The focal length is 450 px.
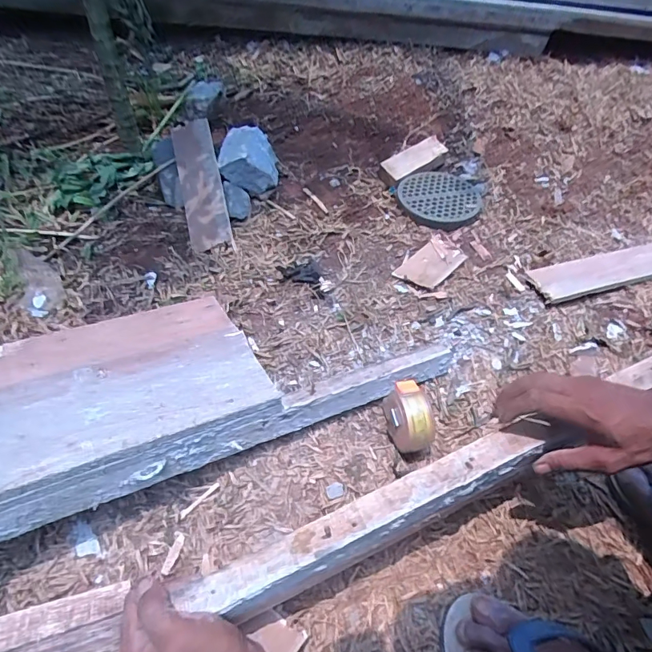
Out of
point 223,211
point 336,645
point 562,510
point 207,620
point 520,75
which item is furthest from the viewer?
point 520,75

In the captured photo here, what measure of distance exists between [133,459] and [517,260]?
69.5 cm

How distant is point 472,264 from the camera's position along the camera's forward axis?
31.17 inches

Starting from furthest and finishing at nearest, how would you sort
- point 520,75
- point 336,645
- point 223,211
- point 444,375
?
point 520,75
point 223,211
point 444,375
point 336,645

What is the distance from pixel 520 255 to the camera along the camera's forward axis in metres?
0.825

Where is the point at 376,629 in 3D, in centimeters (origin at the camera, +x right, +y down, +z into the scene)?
(5.1, 30.4, 45.2)

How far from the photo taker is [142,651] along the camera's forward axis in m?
0.323

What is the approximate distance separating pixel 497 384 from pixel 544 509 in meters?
0.171

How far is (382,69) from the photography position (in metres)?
1.183

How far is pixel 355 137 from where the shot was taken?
1033 mm

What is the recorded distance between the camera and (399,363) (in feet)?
1.982

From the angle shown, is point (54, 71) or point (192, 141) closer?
point (192, 141)

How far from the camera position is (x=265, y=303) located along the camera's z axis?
722 mm

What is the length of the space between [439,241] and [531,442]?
0.466m

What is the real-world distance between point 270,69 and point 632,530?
1.242 meters

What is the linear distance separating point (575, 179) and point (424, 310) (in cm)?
55.8

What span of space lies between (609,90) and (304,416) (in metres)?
1.251

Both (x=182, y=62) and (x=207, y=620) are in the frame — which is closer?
(x=207, y=620)

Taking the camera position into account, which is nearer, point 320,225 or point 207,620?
point 207,620

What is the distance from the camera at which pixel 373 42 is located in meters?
1.218

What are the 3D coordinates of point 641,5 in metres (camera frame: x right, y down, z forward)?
(0.839, -0.854, 1.204)

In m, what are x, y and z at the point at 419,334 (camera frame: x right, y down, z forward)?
(0.141, 0.013, 0.685)

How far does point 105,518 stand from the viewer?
0.512 metres
